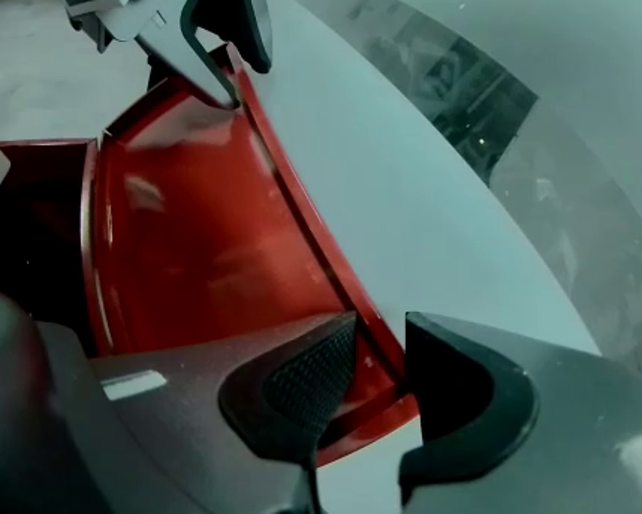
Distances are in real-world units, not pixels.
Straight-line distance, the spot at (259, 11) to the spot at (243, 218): 16.7 centimeters.
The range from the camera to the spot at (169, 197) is 17.0 centimeters.
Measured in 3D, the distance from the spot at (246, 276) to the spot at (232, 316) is 2.9 centimeters.
